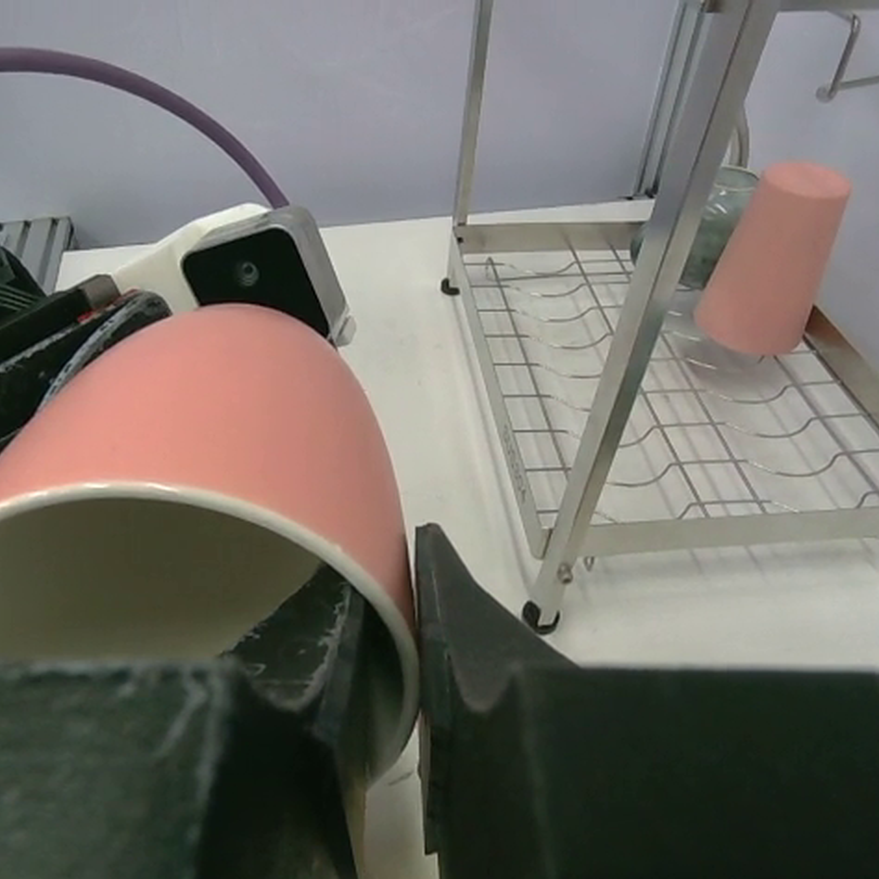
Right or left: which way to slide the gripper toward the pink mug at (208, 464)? left
